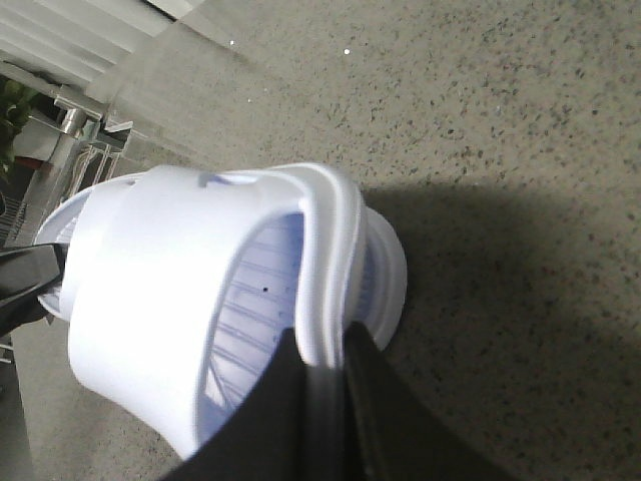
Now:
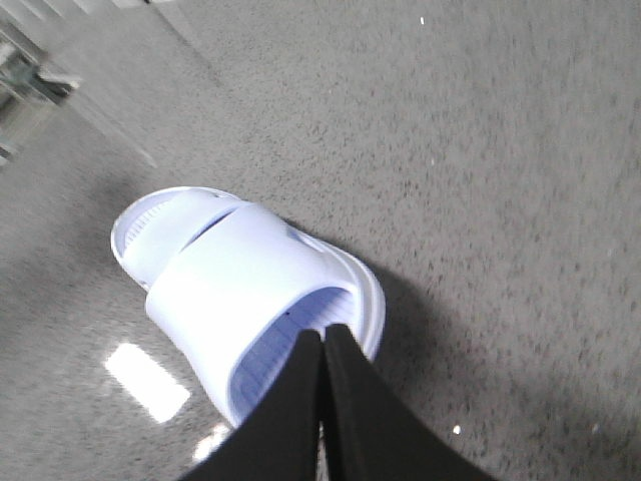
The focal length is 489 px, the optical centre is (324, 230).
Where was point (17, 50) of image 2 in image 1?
[81, 110]
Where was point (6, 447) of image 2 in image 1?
out of view
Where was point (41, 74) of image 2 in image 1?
[107, 128]
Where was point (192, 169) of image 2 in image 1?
hidden
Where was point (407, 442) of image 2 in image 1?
on the gripper
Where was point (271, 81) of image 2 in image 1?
[290, 54]
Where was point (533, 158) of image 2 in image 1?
out of view
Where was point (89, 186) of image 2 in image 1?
hidden
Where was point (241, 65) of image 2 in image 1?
[258, 48]
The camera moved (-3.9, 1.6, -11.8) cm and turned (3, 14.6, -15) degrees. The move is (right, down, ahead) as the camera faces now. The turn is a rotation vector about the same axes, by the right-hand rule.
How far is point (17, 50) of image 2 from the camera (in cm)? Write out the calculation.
Match in image 1: (81, 110)
Lens distortion: small
With the camera's turn undone = (81, 110) rotated by (-3, -14.6, 15) degrees = (-48, 33)
Shift in x = -48 - 17 = -65 px
Pixels from centre = -48 - 324 = -372 px
Depth = (focal length * move right - pixels from centre * move ahead) / shift = (489 * (-3.9) - (-372) * (-11.8)) / (-65) = (-1907.1 - 4389.6) / (-65) = -6296.7 / (-65) = 96.9 cm
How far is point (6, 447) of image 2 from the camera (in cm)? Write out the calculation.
Match in image 1: out of view, so can't triangulate
Estimated depth: about 40.6 cm
